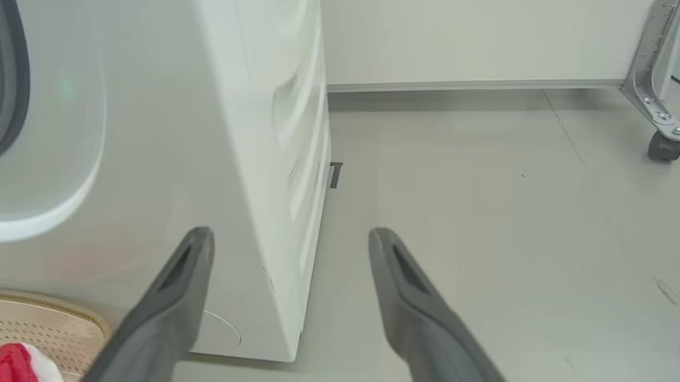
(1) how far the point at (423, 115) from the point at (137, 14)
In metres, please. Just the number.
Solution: 0.759
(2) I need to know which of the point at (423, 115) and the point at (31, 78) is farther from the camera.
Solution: point at (423, 115)
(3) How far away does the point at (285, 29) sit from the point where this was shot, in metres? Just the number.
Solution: 0.403
